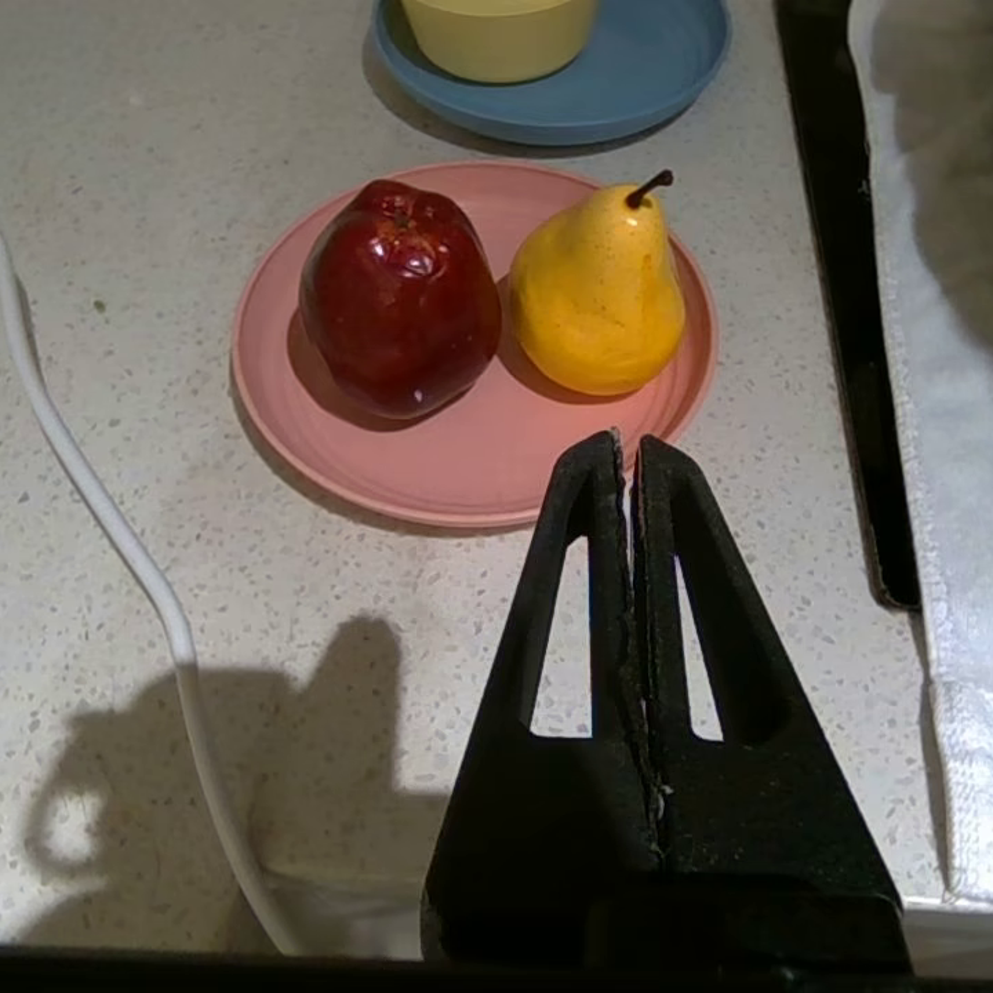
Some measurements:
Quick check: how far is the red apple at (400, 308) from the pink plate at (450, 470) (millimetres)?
About 71 mm
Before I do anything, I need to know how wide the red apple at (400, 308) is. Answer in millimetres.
About 70 mm
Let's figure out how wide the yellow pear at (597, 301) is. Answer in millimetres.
About 63 mm
